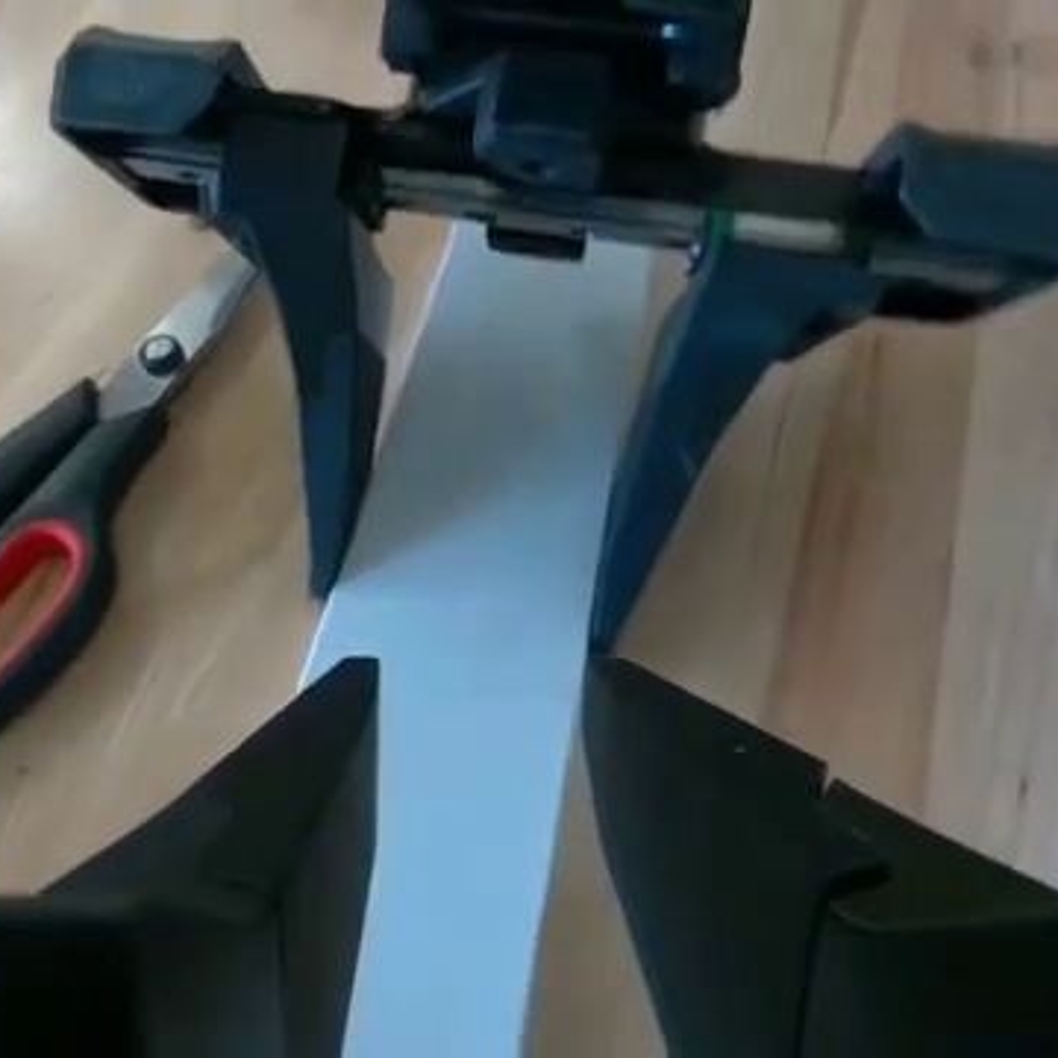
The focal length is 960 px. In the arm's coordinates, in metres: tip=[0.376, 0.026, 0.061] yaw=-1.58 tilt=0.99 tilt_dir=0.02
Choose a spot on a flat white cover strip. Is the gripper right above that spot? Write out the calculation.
Flat white cover strip: at (471, 706)
Going straight down, the gripper lands at: (469, 874)
Gap right in the image: about 0.003 m
Gap up in the image: about 0.031 m
Image right, in the arm's axes = (cos(yaw), sin(yaw)) = (cos(-1.58), sin(-1.58)) = (-0.009, -1.000)
Image up, in the arm's axes = (-sin(yaw), cos(yaw)) = (1.000, -0.009)
Move = gap right * image right + gap up * image up = 0.003 * (-0.009, -1.000) + 0.031 * (1.000, -0.009) = (0.031, -0.003) m
Target = tip + move = (0.376, 0.026) + (0.031, -0.003) = (0.407, 0.023) m
Distance to move = sqrt(0.031^2 + (-0.003)^2) = 0.031 m
Lined up (within 0.02 m)? 0.031 >= 0.02, so no
